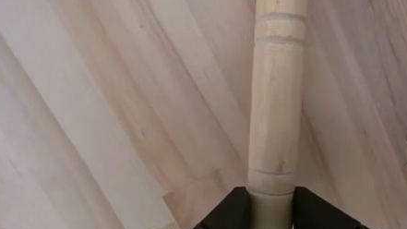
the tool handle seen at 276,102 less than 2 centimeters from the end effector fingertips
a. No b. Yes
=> a
